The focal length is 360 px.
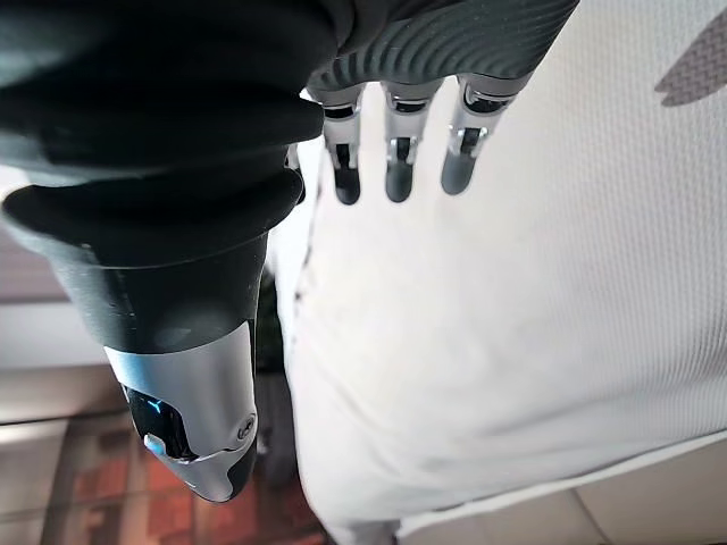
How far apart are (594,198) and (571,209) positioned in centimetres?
1.3

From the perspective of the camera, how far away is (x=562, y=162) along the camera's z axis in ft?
0.693

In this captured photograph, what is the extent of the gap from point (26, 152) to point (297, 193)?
4.1 cm

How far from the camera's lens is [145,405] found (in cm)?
7.1

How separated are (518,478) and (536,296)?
0.272 m

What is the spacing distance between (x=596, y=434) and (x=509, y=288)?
165 mm

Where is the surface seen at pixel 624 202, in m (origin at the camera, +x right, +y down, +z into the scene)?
(0.148, -0.046, 0.195)

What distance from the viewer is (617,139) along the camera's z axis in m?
0.188

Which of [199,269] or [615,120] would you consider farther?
[615,120]

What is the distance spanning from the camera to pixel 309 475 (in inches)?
31.54

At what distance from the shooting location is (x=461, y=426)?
36.1 cm

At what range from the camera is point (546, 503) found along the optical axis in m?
0.449

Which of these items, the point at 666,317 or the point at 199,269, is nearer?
the point at 199,269

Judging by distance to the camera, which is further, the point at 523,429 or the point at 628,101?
the point at 523,429

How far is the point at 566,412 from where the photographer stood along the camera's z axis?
0.968 ft

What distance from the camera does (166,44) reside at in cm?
4.2

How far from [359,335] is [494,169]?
0.280 metres

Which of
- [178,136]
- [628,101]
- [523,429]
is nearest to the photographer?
[178,136]

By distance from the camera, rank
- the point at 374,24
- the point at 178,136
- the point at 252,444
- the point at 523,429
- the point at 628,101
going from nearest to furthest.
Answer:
the point at 178,136
the point at 374,24
the point at 252,444
the point at 628,101
the point at 523,429

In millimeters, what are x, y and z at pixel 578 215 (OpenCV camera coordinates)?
(135, -43, 212)

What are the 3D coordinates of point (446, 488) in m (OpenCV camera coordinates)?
(0.128, 0.262, 0.468)

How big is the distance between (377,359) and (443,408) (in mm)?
97

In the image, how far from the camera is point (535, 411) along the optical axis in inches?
11.99
